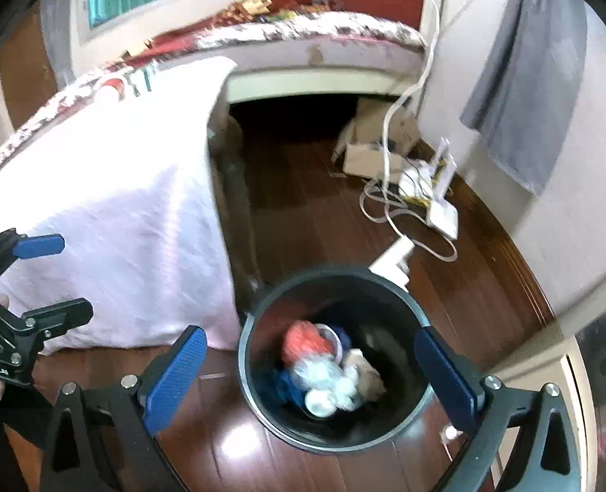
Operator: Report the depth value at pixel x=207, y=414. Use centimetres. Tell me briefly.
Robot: The camera is separated from pixel x=207, y=414 by 40.1 centimetres.
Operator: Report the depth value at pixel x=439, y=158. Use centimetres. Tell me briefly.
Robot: The camera is separated from pixel x=439, y=158 by 82.4 centimetres.
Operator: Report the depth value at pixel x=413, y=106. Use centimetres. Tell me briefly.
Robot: The camera is separated from pixel x=413, y=106 by 84.8 centimetres.
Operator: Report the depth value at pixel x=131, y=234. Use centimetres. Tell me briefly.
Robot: The camera is separated from pixel x=131, y=234 by 23.6 centimetres.
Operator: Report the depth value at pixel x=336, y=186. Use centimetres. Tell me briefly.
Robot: The camera is separated from pixel x=336, y=186 by 82.3 centimetres.
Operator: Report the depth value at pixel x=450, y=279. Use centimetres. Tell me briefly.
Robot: The camera is separated from pixel x=450, y=279 by 60.1 centimetres.
